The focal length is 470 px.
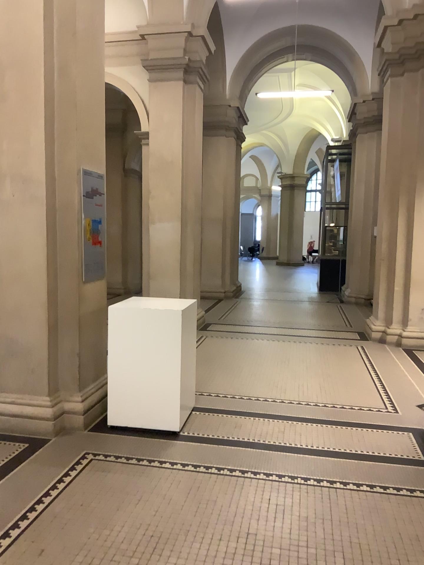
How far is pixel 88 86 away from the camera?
3.73 metres

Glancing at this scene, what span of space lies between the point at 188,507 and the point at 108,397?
4.45ft

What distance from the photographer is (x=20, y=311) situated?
3740 millimetres

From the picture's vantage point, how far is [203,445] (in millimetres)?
3508

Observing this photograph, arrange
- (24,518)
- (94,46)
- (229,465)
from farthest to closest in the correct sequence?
(94,46) → (229,465) → (24,518)

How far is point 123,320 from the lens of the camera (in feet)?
12.2

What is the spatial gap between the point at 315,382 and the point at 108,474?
2.58 m

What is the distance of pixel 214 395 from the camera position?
15.0 ft

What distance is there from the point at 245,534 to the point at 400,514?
3.02 ft

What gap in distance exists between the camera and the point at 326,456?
337 centimetres

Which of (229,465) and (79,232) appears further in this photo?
(79,232)

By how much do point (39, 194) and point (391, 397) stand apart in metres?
3.65

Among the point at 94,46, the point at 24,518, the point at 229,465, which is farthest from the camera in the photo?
the point at 94,46

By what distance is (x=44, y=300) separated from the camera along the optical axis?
3697 millimetres

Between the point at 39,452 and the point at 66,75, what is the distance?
2.79 meters

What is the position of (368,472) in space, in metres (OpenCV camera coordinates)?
(1.05, 1.31, 3.15)

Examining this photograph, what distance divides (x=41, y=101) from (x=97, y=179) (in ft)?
2.30

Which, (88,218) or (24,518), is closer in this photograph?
(24,518)

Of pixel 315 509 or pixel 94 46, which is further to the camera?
pixel 94 46

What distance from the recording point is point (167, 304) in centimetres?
378

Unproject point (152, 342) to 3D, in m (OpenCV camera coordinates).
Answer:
(-0.46, 0.52, 3.70)

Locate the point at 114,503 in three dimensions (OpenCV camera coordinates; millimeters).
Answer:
(-557, 1313, 2730)

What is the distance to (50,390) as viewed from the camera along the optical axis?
3.75 meters
